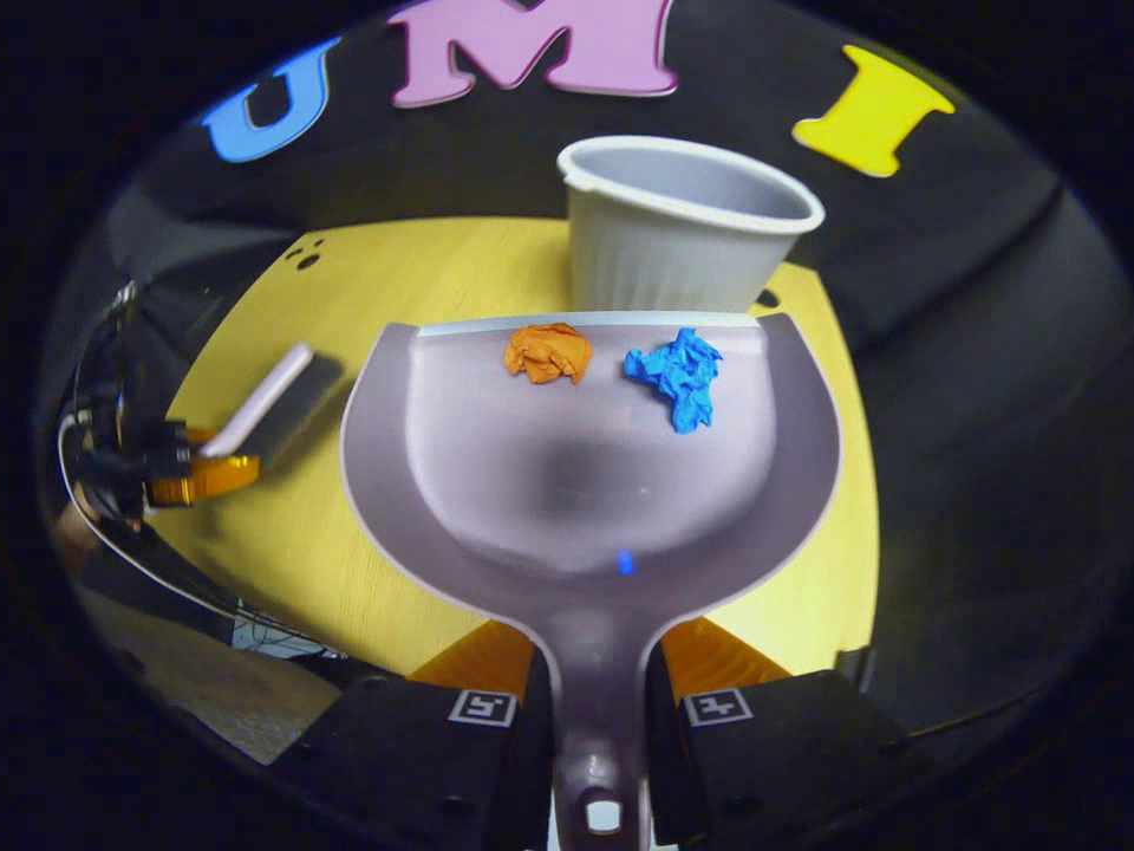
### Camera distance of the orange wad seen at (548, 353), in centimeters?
approximately 18.0 centimeters

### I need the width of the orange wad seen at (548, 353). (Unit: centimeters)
approximately 4.5 centimeters

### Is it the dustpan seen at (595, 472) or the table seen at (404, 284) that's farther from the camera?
the table

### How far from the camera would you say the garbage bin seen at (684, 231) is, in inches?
approximately 7.8 inches

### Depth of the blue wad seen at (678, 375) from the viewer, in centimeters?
approximately 17.4 centimeters

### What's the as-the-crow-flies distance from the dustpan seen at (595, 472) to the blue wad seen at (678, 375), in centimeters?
approximately 6.5 centimeters

